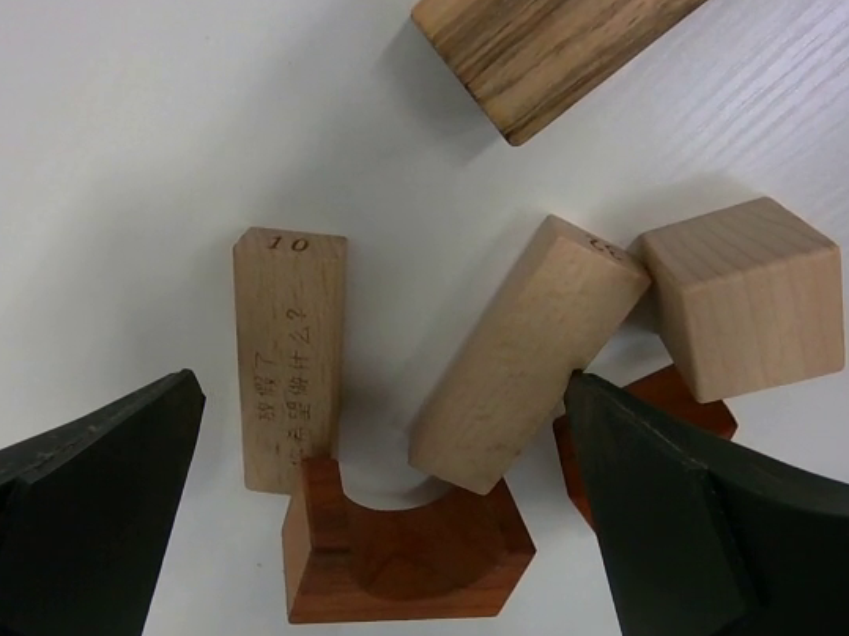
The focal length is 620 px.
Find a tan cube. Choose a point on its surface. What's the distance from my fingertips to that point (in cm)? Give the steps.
Where the fingertips would meet: at (379, 387), depth ≈ 14.9 cm
Tan cube: at (750, 298), depth ≈ 12.0 cm
Ahead = object depth - fingertip depth = 12.0 - 14.9 = -2.9 cm
Right of the fingertips ≈ 7.4 cm
Down from the fingertips ≈ -2.1 cm
Straight-line distance = sqrt(ahead^2 + right^2 + down^2) = sqrt((-2.9)^2 + 7.4^2 + (-2.1)^2) = 8.2 cm
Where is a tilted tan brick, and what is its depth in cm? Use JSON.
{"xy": [528, 359], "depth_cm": 14.8}
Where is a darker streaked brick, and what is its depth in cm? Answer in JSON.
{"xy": [574, 10], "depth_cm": 9.8}
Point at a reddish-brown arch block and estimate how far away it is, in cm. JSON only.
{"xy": [402, 539], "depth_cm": 17.2}
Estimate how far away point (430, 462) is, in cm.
16.6
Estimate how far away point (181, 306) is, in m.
0.163
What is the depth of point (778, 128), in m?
0.132
